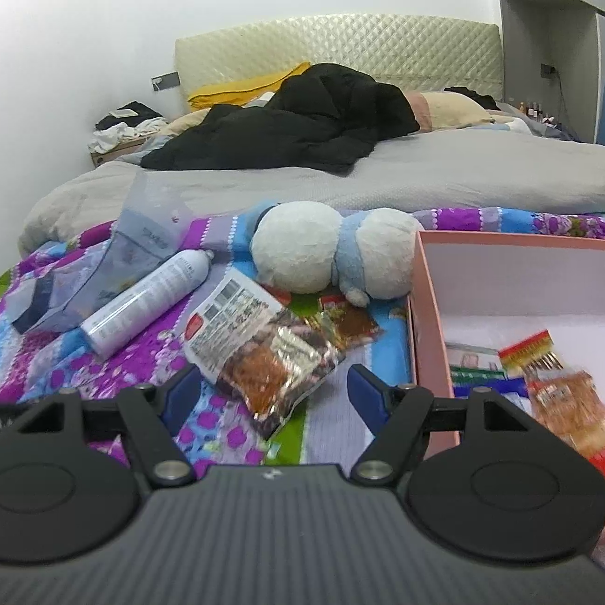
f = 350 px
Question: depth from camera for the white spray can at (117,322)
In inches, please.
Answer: 16.2 inches

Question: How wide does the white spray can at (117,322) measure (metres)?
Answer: 0.055 metres

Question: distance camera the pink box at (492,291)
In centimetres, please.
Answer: 35.5 centimetres

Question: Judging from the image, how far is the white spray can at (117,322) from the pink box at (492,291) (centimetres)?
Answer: 46.7 centimetres

